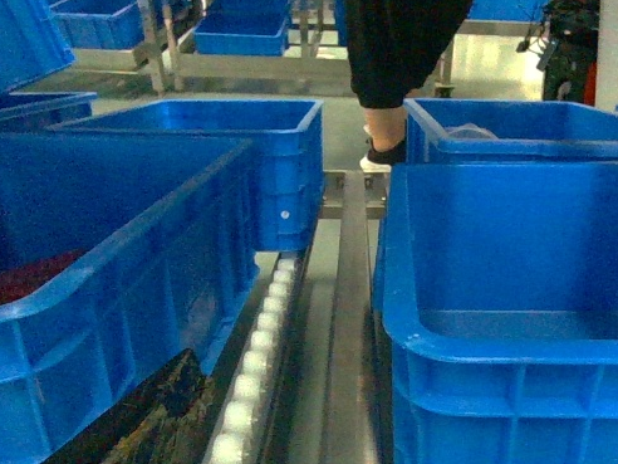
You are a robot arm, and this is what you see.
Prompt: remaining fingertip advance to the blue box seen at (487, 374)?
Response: 6.9 centimetres

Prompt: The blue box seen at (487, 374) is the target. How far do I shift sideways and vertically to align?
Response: 3.4 centimetres to the right and 6.6 centimetres down

